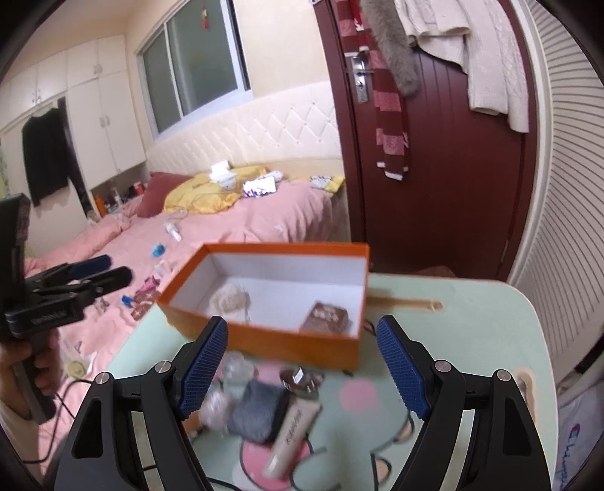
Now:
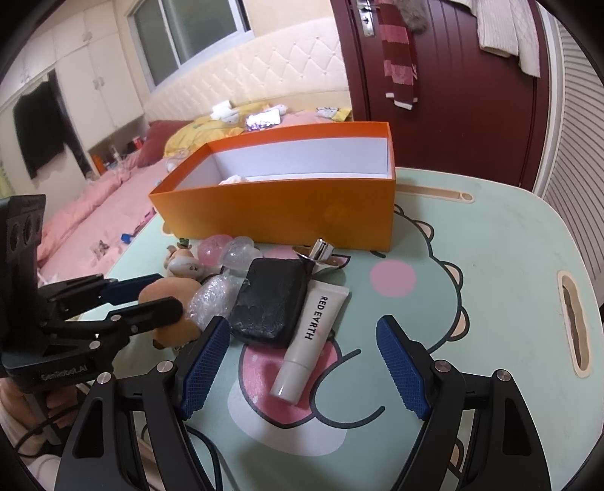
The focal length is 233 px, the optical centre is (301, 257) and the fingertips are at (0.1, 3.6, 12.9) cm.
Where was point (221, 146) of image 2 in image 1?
[218, 249]
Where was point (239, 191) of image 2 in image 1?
[235, 326]
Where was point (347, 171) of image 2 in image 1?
[328, 283]
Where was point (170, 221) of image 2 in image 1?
[173, 323]
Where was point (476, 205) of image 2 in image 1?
[446, 314]
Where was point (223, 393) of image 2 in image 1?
[229, 467]
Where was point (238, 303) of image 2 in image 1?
[236, 413]
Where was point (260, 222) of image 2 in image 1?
[251, 345]
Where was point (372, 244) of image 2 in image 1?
[342, 368]
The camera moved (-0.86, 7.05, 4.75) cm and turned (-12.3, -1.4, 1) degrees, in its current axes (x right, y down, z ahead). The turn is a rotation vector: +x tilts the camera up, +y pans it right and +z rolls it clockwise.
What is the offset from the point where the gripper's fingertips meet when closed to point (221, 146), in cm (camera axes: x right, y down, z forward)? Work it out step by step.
In image 1: (218, 249)
Lens distortion: too large to triangulate
Depth by eye ≈ 28.2 cm
Right of the camera ≈ -11.0 cm
Down from the camera ≈ -15.3 cm
Offset = (right, down, depth) - fingertips = (-11.0, -15.3, 28.2) - (0.1, 3.6, 12.9) = (-11.1, -18.9, 15.3) cm
Is that point where the fingertips would close? no
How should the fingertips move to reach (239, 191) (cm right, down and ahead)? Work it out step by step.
In image 1: (235, 326)
Lens distortion: too large to triangulate
Depth by eye ≈ 16.9 cm
Right of the camera ≈ -4.8 cm
Down from the camera ≈ -5.0 cm
Offset = (right, down, depth) - fingertips = (-4.8, -5.0, 16.9) - (0.1, 3.6, 12.9) = (-4.9, -8.6, 4.0) cm
Is that point where the fingertips would close? no
